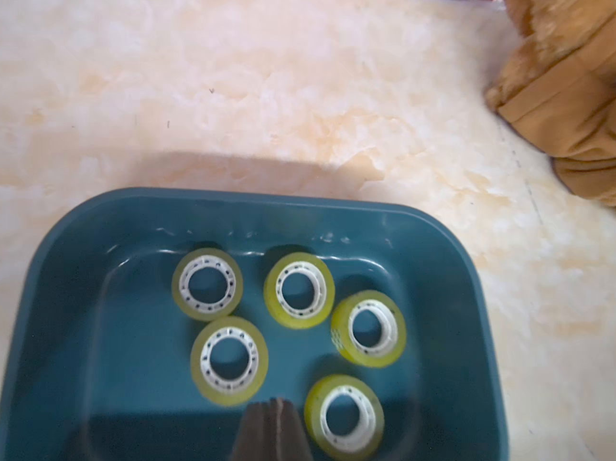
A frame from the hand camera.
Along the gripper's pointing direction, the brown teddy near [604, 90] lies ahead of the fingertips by 8 inches.
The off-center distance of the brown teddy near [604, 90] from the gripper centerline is 10 inches right.
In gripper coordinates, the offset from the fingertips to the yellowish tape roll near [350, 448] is 2 inches right, 4 inches down and 2 inches forward.
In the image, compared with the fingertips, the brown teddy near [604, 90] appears higher.
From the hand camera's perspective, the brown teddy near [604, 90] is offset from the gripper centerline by 3 inches up.
